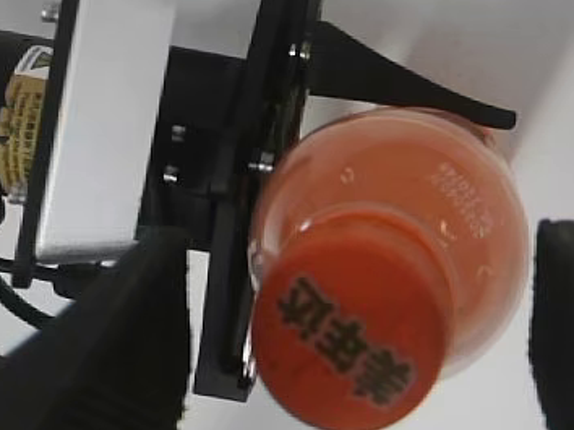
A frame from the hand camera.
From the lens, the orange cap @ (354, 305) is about 11.3 cm away.
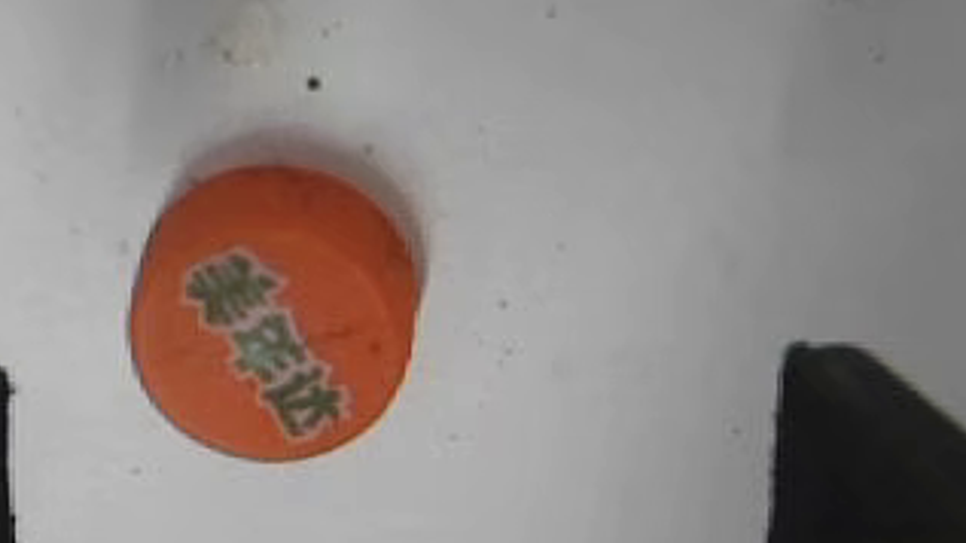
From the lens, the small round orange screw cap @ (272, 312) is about 14.0 cm away.
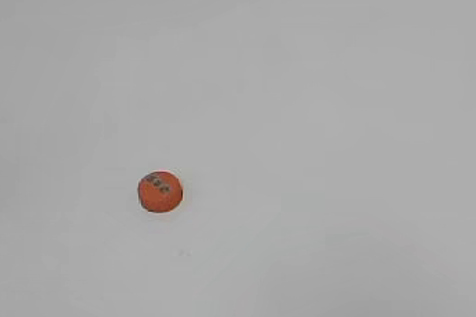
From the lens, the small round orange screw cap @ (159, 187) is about 46.5 cm away.
